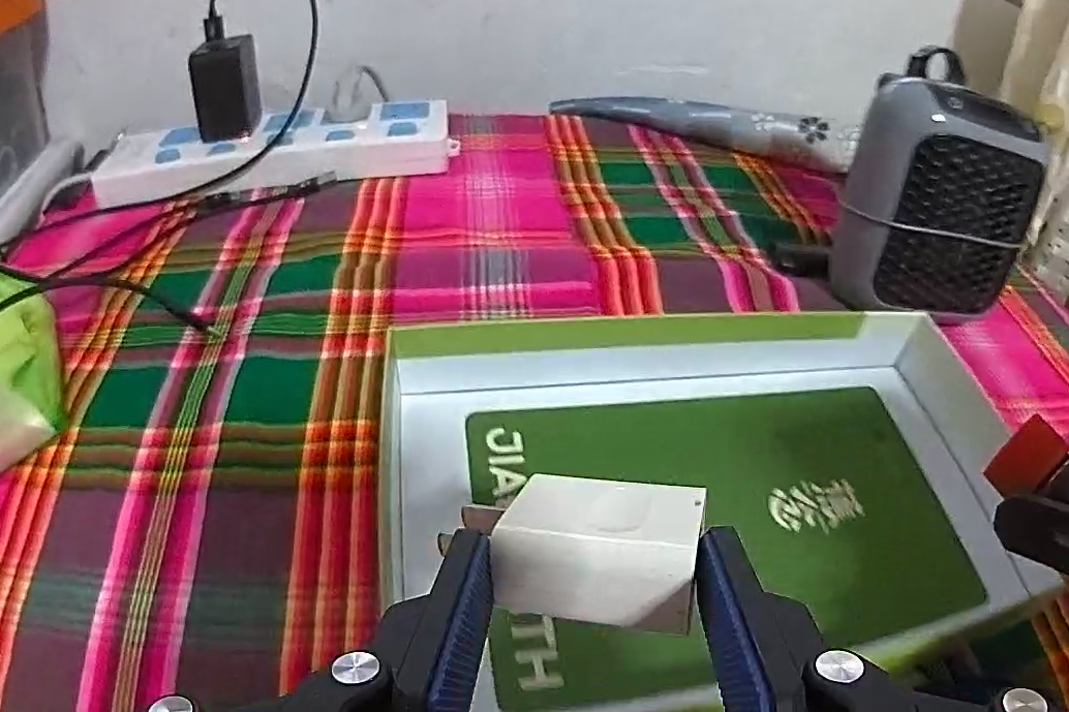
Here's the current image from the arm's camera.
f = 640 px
Q1. Using clock directions with 12 straight ahead, is the white power strip nearer 3 o'clock or 9 o'clock for someone in front of the camera facing it?
A1. 3 o'clock

Q2. Would pushing the white power strip to the right, as seen from the camera, move it toward the white plug adapter?
A2. yes

Q3. In a Cartesian frame with y pointing up over the image, would subtracting the y of the white plug adapter from the y of the white power strip give a negative or positive number?
A3. positive

